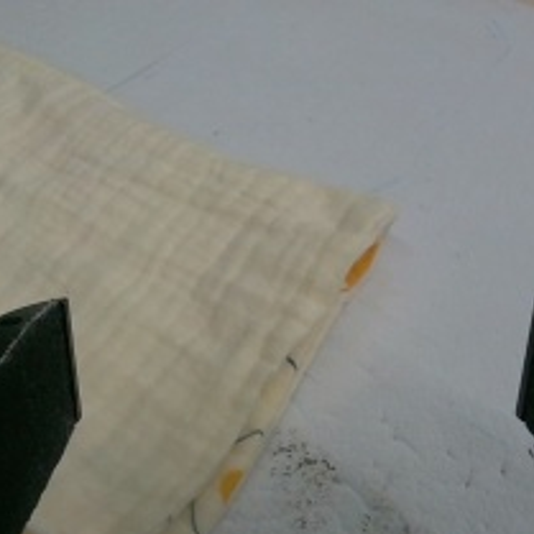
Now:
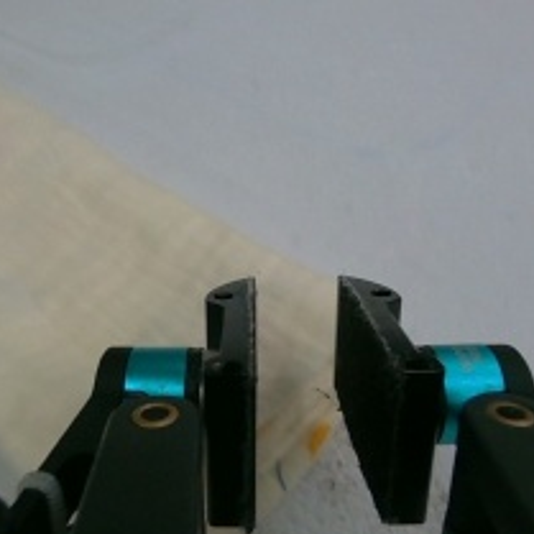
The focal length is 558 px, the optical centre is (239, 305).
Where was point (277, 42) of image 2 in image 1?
[233, 89]
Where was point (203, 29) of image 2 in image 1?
[161, 77]
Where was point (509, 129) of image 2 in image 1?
[453, 169]
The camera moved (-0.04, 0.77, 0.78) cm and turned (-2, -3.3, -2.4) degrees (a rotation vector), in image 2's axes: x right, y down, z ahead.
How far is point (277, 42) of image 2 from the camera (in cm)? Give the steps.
Match in image 1: (233, 89)
Lens distortion: small
With the camera's turn undone = (233, 89) rotated by (2, 3.3, 2.4) degrees = (275, 67)
Disparity in y = 67 - 42 = 25 px
Pixels from centre = 67 - 305 = -238 px
Depth = (focal length × move down - pixels from centre × move ahead) / disparity = (558 × 0.77 - (-238) × 0.78) / 25 = (429.66 - (-185.64)) / 25 = 615.3 / 25 = 24.6 cm
